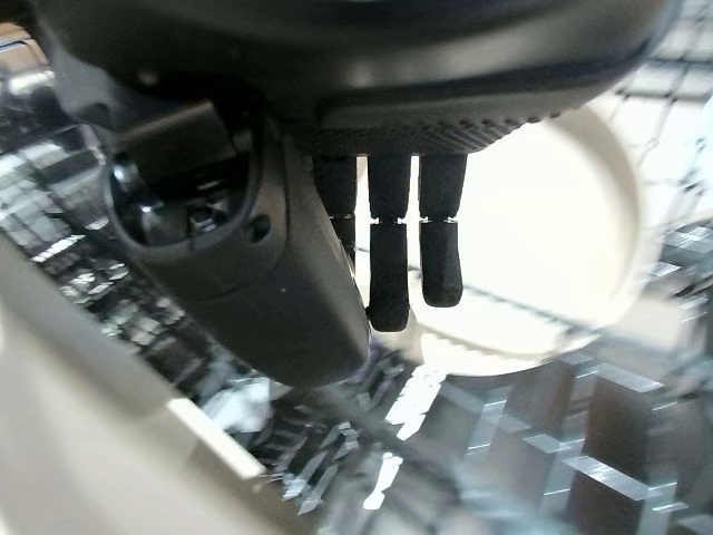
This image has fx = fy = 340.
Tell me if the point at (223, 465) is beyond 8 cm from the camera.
yes
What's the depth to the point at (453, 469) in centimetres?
~18.1 cm
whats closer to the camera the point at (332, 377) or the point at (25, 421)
the point at (332, 377)
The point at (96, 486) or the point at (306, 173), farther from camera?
the point at (96, 486)
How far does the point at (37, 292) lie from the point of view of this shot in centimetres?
~13.5 cm
